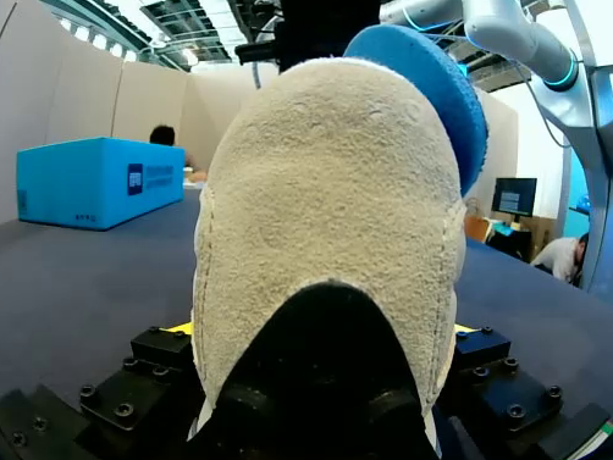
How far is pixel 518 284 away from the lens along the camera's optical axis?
21.7 centimetres

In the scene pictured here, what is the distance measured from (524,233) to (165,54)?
6.517 meters

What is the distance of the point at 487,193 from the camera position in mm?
2177

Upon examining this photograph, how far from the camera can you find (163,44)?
3577 mm

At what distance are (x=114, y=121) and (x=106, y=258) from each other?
2.396 metres

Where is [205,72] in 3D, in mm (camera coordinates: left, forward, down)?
(1047, 2112, -1566)

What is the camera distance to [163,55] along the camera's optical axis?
383.9cm

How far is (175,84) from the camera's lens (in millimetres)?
2053

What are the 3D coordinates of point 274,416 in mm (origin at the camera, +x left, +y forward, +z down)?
(7, 43, 39)

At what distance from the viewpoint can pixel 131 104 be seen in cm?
179.9

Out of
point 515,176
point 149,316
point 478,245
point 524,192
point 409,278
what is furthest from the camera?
point 515,176

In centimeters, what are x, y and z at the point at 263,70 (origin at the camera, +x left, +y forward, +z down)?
(43.1, 207.3, -149.4)

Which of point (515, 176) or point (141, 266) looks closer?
point (141, 266)

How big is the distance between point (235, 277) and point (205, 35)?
5.607m

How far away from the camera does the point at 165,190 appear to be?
0.534 m

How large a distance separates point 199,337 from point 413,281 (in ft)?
0.167

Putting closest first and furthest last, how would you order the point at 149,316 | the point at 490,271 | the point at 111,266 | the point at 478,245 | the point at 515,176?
the point at 149,316, the point at 111,266, the point at 490,271, the point at 478,245, the point at 515,176

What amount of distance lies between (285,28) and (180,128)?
2583 millimetres

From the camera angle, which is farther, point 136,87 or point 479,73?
point 479,73

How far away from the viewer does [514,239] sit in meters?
1.764

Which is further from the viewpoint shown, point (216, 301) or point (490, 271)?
point (490, 271)

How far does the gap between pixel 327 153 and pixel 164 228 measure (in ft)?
1.275

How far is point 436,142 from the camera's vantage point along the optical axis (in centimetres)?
5.2
